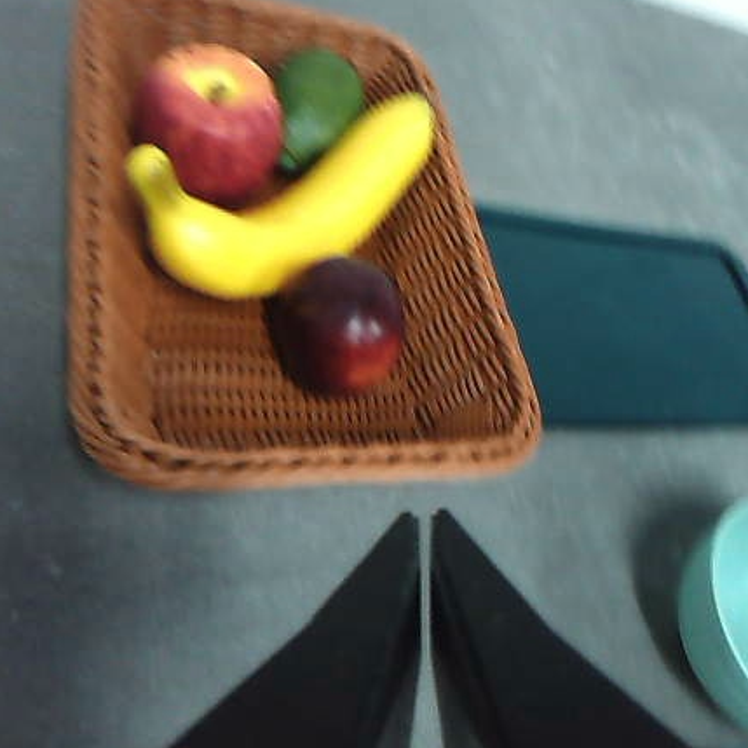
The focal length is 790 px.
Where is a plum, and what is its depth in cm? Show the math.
Position in the image: (344, 321)
Edge pixels: (321, 264), (354, 394)
Span in the image = sqrt((354 - 321)^2 + (394 - 264)^2) = 134 px
True span: about 6.0 cm
Depth = focal length * true span / span in the image = 790 * 6.0 / 134 = 35.4 cm
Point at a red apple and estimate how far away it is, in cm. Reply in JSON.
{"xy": [203, 117], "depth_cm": 35.7}
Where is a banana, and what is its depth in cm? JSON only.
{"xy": [292, 213], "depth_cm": 37.9}
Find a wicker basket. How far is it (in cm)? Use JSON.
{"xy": [117, 431], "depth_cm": 27.2}
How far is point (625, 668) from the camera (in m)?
0.381
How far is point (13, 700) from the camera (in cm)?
27.2
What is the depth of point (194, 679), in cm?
30.0
